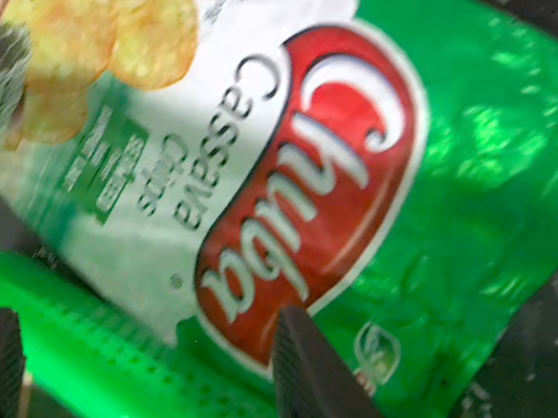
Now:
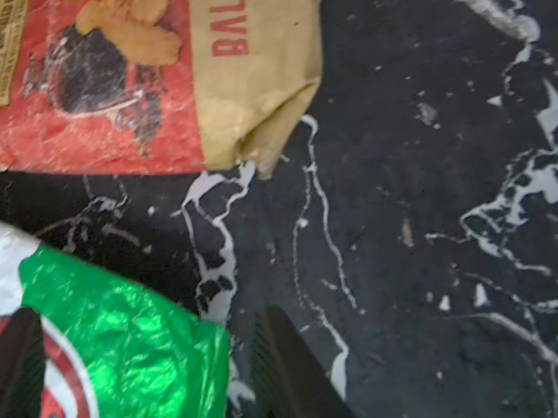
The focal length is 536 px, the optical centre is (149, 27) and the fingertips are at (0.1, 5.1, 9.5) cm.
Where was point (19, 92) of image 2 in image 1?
out of view
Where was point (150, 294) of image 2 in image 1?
[525, 28]
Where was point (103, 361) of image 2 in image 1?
[445, 88]
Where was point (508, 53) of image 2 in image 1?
out of view
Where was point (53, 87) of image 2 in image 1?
out of view
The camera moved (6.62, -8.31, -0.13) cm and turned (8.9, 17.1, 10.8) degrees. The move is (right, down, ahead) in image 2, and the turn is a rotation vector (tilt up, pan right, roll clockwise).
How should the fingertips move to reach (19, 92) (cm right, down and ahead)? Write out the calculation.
In image 1: out of view, so can't triangulate
Estimated depth: about 21.9 cm
Right of the camera: about -5.3 cm
Down from the camera: about 2.5 cm
Offset = (right, down, depth) - fingertips = (-5.3, 2.5, 21.9) - (0.1, 5.1, 9.5) = (-5.4, -2.6, 12.4) cm
Between the fingers? no
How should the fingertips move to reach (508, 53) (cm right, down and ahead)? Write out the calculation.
In image 1: out of view, so can't triangulate
Estimated depth: about 20.3 cm
Right of the camera = (x - centre x) * depth / focal length = (508 - 149) * 20.3 / 536 = 13.6 cm
Down from the camera = (y - centre y) * depth / focal length = (53 - 27) * 20.3 / 536 = 1.0 cm
Offset = (right, down, depth) - fingertips = (13.6, 1.0, 20.3) - (0.1, 5.1, 9.5) = (13.5, -4.1, 10.8) cm
Between the fingers? no
